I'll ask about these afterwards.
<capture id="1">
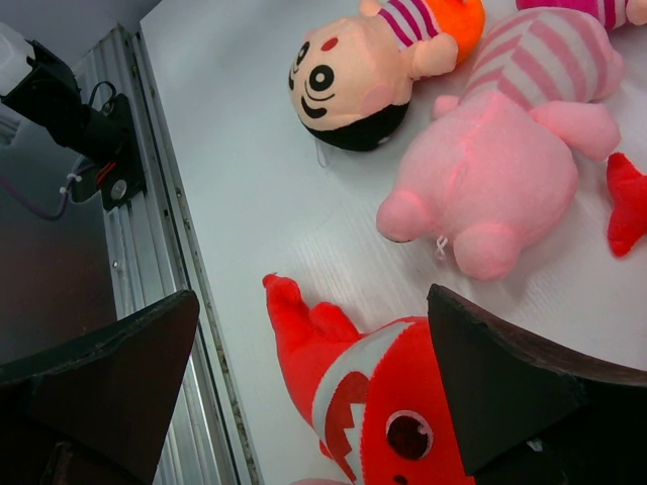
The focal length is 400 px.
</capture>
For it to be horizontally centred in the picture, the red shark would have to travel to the left.
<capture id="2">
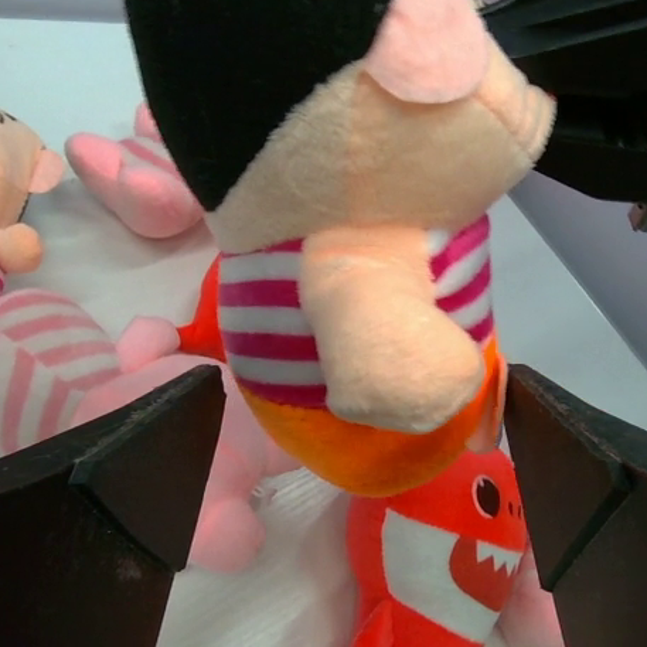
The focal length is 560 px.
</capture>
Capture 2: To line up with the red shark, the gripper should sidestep right.
